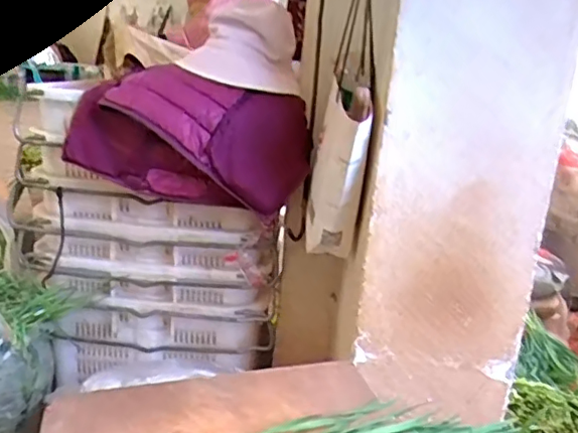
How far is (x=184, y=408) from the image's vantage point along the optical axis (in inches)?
30.59

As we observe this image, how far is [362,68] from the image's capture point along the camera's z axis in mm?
971

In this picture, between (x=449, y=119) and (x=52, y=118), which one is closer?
(x=449, y=119)

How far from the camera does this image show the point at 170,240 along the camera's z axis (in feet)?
3.78

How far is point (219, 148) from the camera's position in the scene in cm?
98.8

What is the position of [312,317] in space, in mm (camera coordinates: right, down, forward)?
(57, 243, 1408)

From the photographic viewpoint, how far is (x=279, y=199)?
3.443ft

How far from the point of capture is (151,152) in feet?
3.37

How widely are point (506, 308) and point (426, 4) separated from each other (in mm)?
507

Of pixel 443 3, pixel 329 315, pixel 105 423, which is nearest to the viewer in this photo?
pixel 105 423

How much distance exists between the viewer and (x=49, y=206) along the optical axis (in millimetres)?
1159

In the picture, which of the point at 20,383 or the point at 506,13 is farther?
the point at 20,383

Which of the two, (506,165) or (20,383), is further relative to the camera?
(20,383)

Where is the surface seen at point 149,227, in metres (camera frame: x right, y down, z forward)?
(-0.273, 0.021, 1.149)

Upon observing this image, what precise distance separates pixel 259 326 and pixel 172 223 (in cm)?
29.9

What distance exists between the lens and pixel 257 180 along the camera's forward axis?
1.01m

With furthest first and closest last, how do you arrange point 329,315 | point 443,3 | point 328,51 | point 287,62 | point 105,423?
point 329,315 → point 287,62 → point 328,51 → point 443,3 → point 105,423

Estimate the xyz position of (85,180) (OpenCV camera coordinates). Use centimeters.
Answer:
(-38.6, -6.8, 111.2)

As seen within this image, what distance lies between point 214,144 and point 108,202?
0.28 metres

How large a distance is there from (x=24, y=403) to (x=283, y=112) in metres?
0.73

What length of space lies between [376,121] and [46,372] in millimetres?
872

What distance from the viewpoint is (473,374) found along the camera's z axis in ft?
3.29

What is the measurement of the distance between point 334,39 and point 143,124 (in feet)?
1.18
